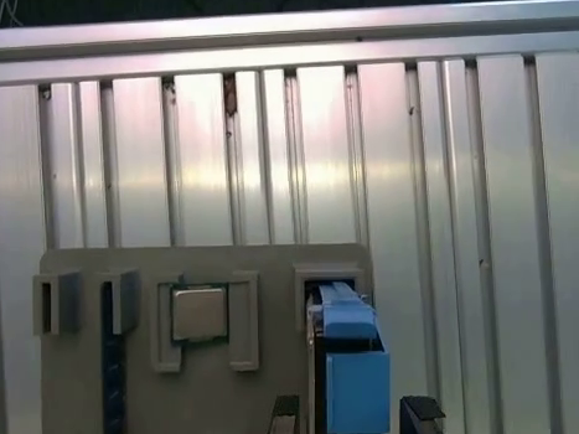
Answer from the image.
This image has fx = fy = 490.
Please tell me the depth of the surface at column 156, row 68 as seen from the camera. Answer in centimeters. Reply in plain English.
The range from the camera to the surface at column 156, row 68 is 32.7cm.

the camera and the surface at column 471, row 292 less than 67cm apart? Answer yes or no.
yes

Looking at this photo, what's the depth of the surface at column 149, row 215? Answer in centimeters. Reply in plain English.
Seen from the camera, the surface at column 149, row 215 lies at a depth of 32.3cm.

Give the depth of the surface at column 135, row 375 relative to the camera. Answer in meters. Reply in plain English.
Relative to the camera, the surface at column 135, row 375 sits at a depth of 0.310m.

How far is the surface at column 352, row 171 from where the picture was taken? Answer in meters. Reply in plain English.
Seen from the camera, the surface at column 352, row 171 lies at a depth of 0.320m.

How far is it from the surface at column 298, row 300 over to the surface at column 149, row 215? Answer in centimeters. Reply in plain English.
The Euclidean distance from the surface at column 298, row 300 to the surface at column 149, row 215 measures 11.8cm.

